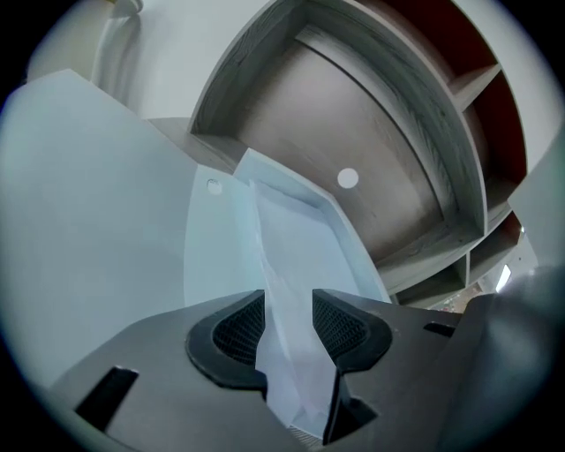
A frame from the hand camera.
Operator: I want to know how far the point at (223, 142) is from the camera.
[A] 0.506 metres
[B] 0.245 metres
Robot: [B] 0.245 metres
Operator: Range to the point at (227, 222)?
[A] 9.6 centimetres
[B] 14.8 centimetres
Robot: [B] 14.8 centimetres
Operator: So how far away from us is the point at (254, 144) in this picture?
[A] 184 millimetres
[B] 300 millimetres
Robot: [B] 300 millimetres
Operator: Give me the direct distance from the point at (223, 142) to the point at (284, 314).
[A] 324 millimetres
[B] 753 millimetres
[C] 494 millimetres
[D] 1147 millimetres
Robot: [A] 324 millimetres
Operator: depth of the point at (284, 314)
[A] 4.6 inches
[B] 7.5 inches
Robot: [A] 4.6 inches
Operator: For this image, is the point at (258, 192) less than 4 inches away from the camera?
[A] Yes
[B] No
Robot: [B] No
